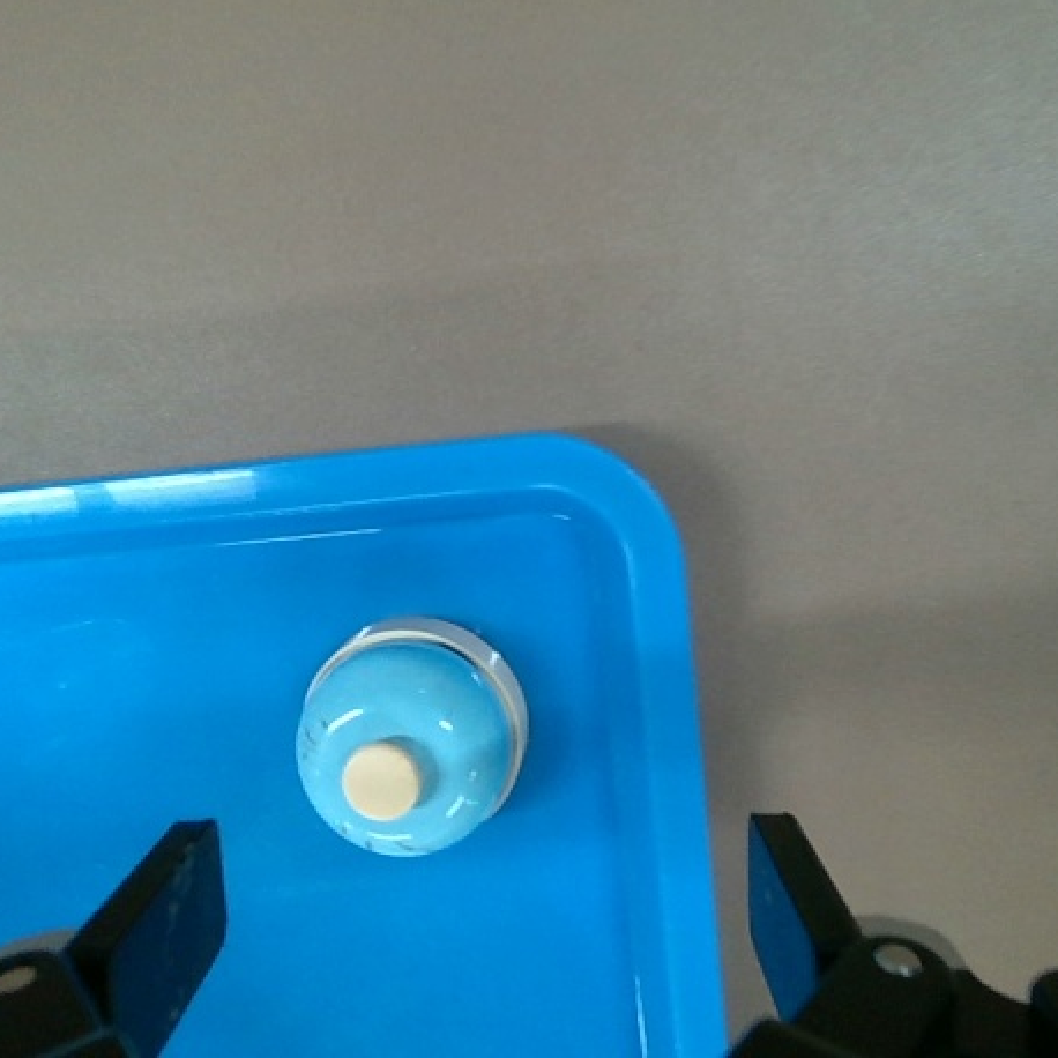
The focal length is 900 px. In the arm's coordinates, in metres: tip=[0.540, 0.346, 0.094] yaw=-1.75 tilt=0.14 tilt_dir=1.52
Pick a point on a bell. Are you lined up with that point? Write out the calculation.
Bell: at (405, 735)
Going straight down, the gripper lands at: (548, 667)
Gap right in the image ≈ -0.032 m
Gap up in the image ≈ -0.007 m
Image right, in the arm's axes = (cos(yaw), sin(yaw)) = (cos(-1.75), sin(-1.75)) = (-0.178, -0.984)
Image up, in the arm's axes = (-sin(yaw), cos(yaw)) = (0.984, -0.178)
Move = gap right * image right + gap up * image up = -0.032 * (-0.178, -0.984) + (-0.007) * (0.984, -0.178) = (-0.001, 0.033) m
New position = tip + move = (0.540, 0.346) + (-0.001, 0.033) = (0.539, 0.379) m
Distance to move = sqrt((-0.001)^2 + 0.033^2) = 0.033 m
Lined up (within 0.02 m)? 0.033 >= 0.02, so no
